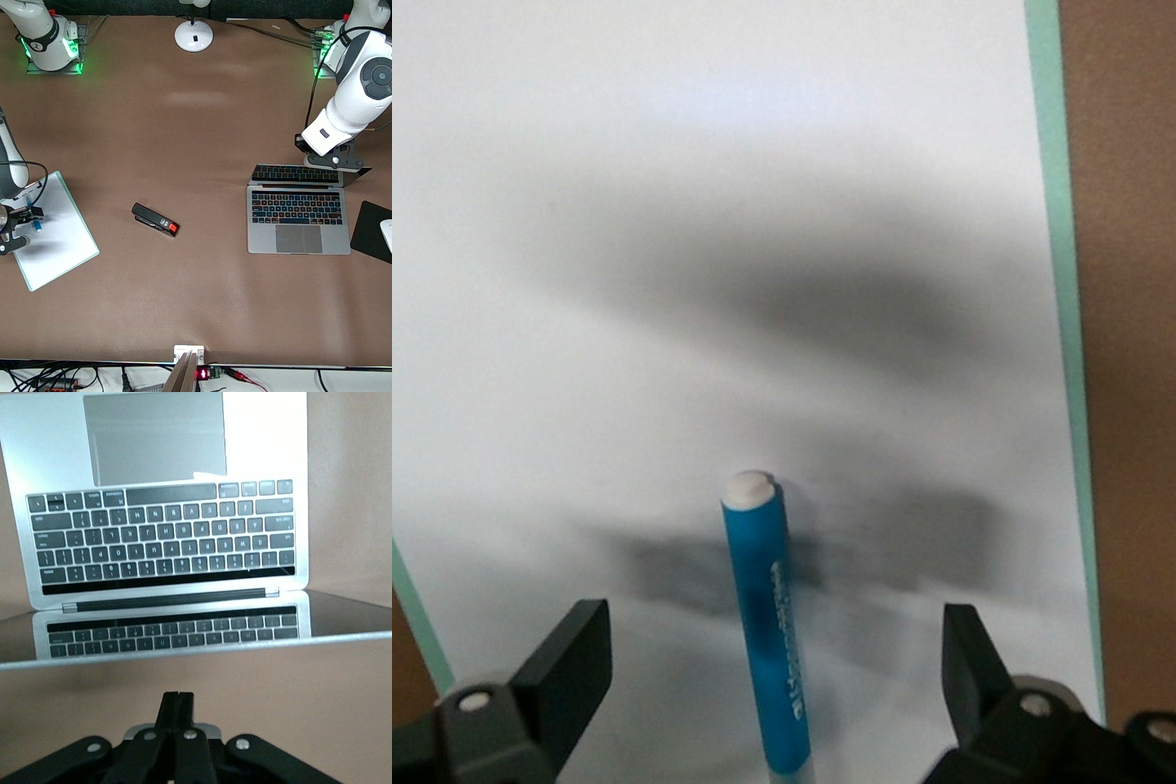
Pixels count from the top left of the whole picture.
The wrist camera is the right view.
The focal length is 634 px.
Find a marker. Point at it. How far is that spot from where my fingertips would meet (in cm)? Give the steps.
Where the fingertips would meet: pixel (782, 625), depth ≈ 16.4 cm
Marker: pixel (763, 639), depth ≈ 18.6 cm
Ahead = object depth - fingertip depth = 18.6 - 16.4 = 2.2 cm
Right of the fingertips ≈ -0.7 cm
Down from the fingertips ≈ 1.2 cm
Total distance = sqrt(ahead^2 + right^2 + down^2) = sqrt(2.2^2 + (-0.7)^2 + 1.2^2) = 2.6 cm
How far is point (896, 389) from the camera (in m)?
0.174
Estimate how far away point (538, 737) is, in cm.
11.2
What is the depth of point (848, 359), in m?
0.172
